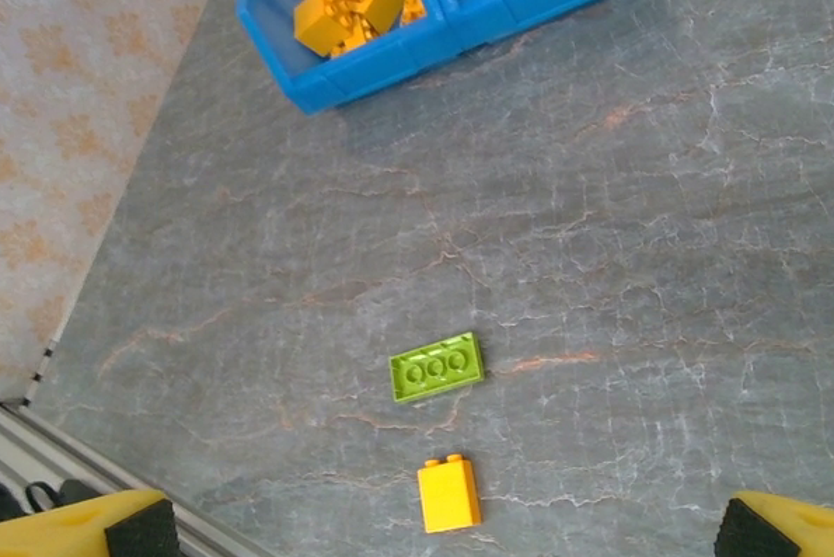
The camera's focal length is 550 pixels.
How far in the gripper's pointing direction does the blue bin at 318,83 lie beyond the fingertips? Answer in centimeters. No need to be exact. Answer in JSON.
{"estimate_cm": 42}
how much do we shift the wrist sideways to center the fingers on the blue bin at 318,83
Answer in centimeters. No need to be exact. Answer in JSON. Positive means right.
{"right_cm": -10}
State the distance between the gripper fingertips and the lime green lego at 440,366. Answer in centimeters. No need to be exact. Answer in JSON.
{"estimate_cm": 28}
